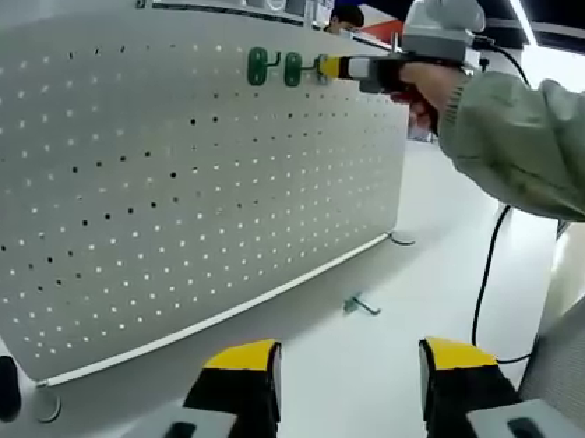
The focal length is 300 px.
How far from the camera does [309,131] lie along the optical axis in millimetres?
382

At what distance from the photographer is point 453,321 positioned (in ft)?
1.166

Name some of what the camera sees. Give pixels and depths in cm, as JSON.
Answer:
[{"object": "pegboard", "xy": [175, 184], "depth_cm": 29.1}, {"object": "white tabletop", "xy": [356, 380], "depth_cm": 28.8}]

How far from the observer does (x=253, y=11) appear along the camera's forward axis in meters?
2.101

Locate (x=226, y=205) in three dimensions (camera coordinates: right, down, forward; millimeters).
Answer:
(-77, -15, 340)

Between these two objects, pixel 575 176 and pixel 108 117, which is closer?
pixel 575 176

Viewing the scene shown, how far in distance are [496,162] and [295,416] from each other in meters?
0.297

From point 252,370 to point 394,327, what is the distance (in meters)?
0.325

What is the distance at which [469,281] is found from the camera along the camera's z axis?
0.439 m

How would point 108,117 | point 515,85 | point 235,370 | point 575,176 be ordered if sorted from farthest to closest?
point 108,117 > point 515,85 > point 575,176 > point 235,370

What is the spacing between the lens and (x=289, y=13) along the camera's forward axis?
2.477 meters

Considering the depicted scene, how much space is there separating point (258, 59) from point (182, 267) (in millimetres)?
249

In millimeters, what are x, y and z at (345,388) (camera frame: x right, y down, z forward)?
(49, 184, 278)

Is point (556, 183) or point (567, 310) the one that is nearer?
point (556, 183)

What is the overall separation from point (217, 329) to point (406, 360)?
0.241 meters

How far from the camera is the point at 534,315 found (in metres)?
0.329

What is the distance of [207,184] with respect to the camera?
0.315 m

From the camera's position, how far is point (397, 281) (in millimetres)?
458
